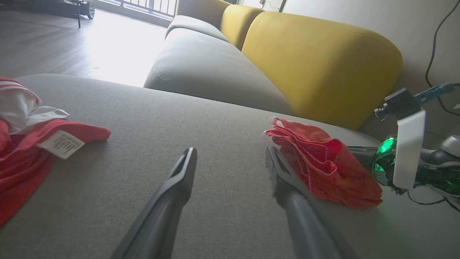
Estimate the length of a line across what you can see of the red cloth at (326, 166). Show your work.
Actual size ≈ 18.8 cm
Opposite edges: (284, 119), (363, 207)
Size in the image = √((363 - 284)² + (207 - 119)²) = 118 px
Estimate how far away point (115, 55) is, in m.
1.479
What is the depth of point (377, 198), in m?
0.261
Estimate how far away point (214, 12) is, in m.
2.394
